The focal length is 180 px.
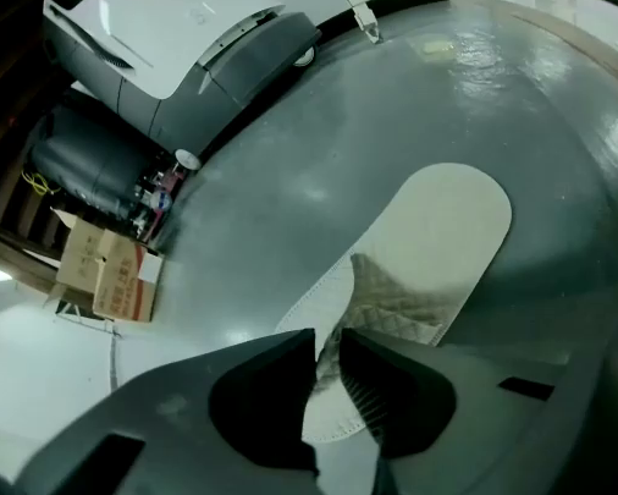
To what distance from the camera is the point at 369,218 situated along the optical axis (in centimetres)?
16.4

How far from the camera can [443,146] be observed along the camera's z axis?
13.8 cm

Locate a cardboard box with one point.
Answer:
[108, 278]

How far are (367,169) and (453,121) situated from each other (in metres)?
0.112

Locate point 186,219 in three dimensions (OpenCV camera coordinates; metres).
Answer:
(-0.429, -0.094, 0.581)

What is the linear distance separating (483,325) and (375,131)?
229 mm

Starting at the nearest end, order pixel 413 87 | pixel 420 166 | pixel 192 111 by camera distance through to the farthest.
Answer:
1. pixel 420 166
2. pixel 413 87
3. pixel 192 111

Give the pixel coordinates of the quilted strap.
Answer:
(399, 295)

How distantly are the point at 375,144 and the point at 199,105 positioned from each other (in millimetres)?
570

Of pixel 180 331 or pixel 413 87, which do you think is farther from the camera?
pixel 180 331

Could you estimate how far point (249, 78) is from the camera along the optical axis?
362mm

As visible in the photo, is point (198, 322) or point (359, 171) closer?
point (359, 171)

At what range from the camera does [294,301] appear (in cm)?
18.4

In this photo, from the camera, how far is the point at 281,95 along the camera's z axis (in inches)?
18.79

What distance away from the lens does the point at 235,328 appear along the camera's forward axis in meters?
0.229

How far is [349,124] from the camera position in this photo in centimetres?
23.0

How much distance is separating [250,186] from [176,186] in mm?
1029

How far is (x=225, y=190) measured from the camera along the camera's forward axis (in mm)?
422

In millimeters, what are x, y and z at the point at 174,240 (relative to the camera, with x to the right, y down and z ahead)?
(-498, -23, 604)
